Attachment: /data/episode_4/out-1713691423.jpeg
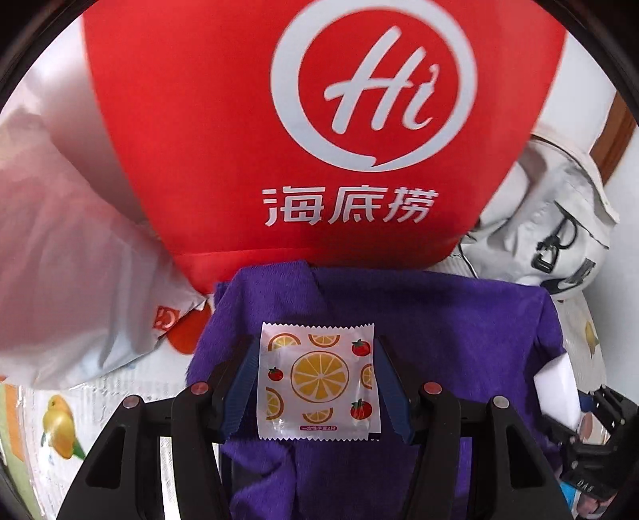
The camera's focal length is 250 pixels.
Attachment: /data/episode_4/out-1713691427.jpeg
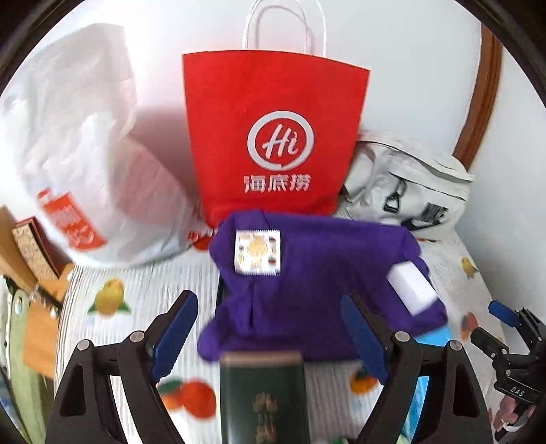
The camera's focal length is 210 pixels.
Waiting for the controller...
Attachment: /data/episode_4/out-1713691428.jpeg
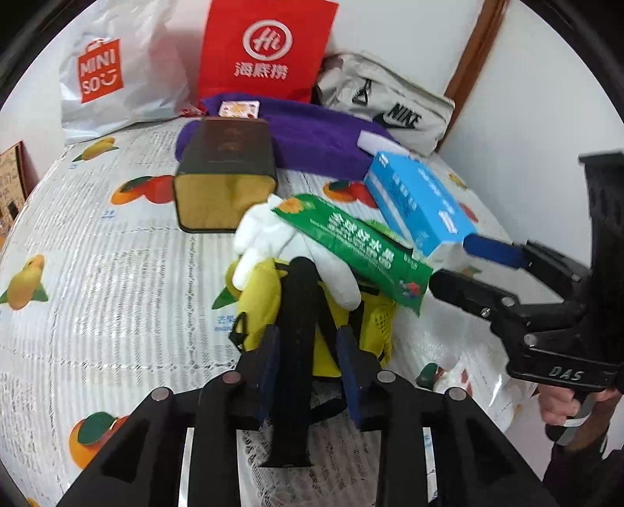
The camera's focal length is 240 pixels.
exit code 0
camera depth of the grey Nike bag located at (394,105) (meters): 0.39
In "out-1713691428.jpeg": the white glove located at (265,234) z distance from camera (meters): 0.17
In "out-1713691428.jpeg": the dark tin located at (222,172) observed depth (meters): 0.15
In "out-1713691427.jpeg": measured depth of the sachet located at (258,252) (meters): 0.30
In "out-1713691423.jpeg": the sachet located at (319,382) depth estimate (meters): 0.11
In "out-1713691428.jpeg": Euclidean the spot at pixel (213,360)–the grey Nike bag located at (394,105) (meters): 0.53
